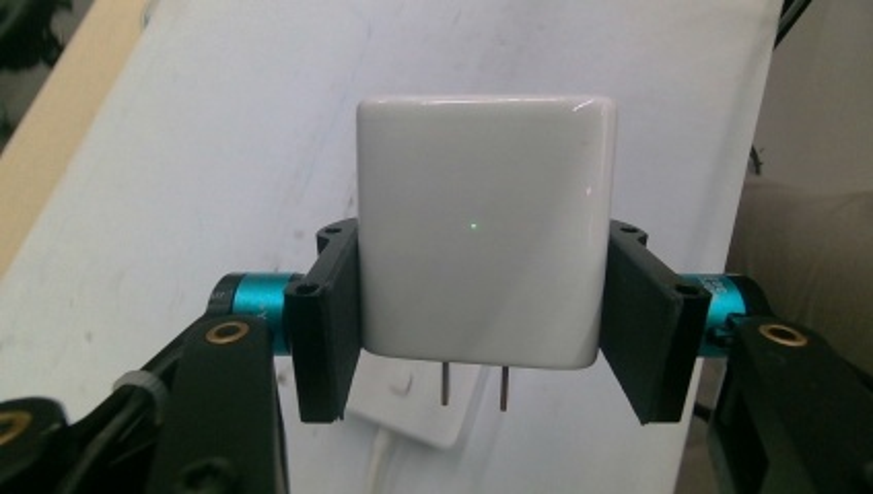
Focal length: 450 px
Operator: I need the width of the white charger block located at [486, 167]. Reply in plain English.
Robot: It measures about 5.0 centimeters.
Operator: Checking: how far is the white power strip located at [398, 385] from my camera right now? Reply in plain English.
Robot: It's 27.1 centimeters away.
